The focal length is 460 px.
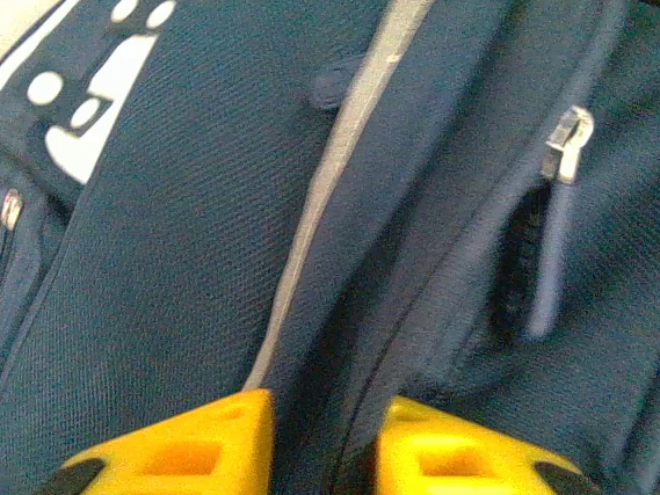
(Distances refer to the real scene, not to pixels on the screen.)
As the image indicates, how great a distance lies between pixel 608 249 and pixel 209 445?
7.8cm

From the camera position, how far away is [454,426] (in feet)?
0.248

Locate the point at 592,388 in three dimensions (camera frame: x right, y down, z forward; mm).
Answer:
(46, 25, 81)

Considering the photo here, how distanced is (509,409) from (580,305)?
0.023 meters

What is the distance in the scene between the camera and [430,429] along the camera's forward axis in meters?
0.074

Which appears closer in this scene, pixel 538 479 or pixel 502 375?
pixel 538 479

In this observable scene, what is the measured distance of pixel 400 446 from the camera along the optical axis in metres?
0.069

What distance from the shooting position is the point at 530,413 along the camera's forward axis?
8.3cm

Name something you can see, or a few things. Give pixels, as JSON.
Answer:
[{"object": "bag", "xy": [182, 257]}]

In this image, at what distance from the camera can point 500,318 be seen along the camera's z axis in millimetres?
86

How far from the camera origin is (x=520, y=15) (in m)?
0.100

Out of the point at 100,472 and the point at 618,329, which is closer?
the point at 100,472

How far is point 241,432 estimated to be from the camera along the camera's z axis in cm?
7.2

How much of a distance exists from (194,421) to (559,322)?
6.8 centimetres

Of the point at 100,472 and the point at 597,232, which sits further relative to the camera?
the point at 597,232

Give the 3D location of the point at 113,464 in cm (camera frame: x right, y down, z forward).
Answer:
(-3.0, 3.0, 6.2)

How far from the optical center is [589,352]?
3.26 inches
